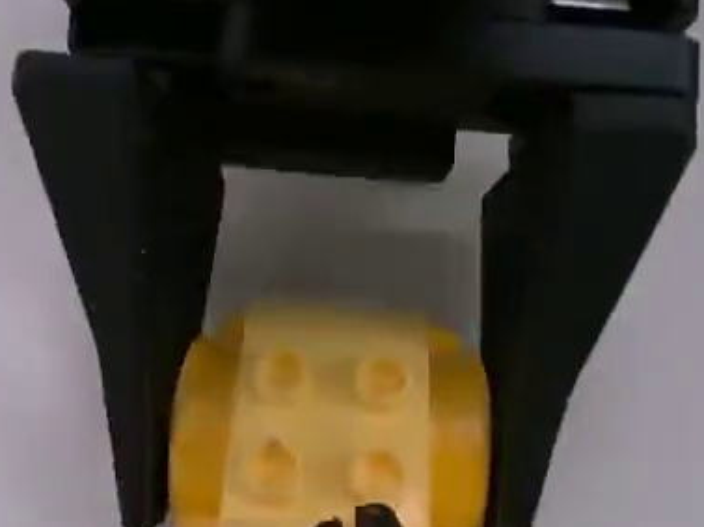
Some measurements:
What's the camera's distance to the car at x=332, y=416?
11.7 cm, roughly.

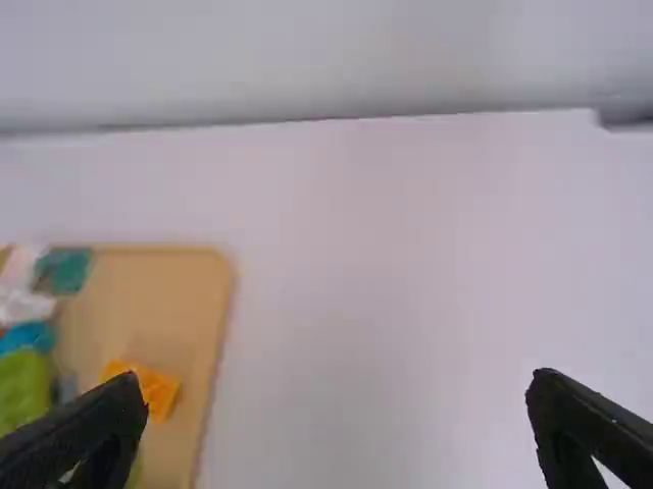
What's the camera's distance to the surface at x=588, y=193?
34.3 cm, roughly.

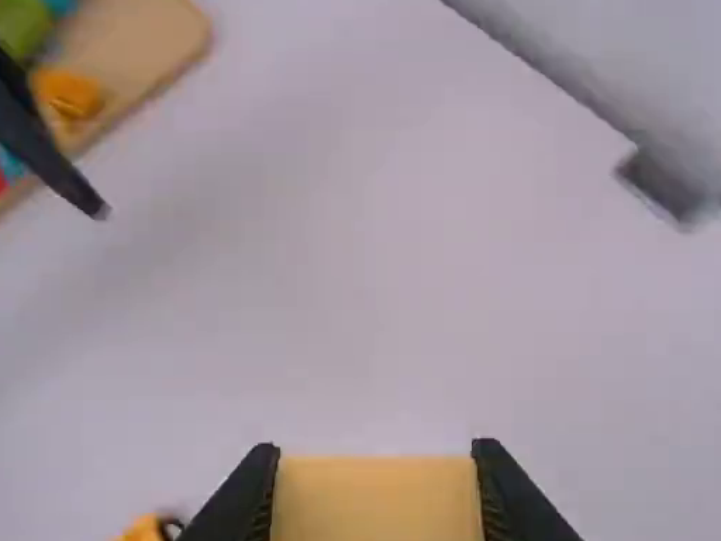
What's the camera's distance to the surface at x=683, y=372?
33.0 cm, roughly.

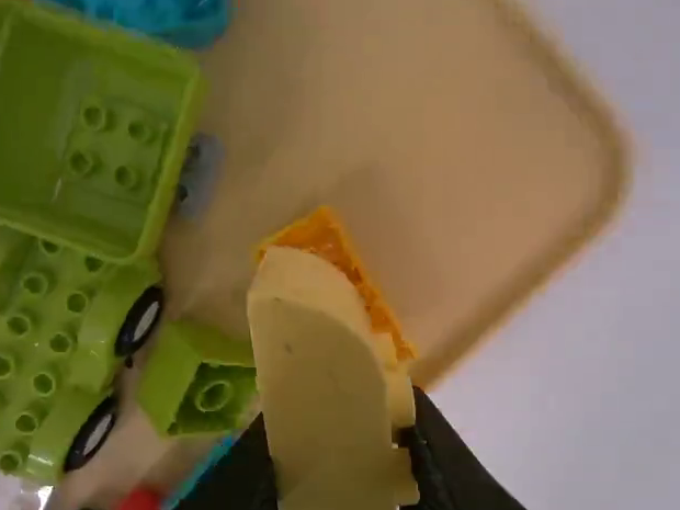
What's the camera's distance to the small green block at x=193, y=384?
15.3 cm, roughly.

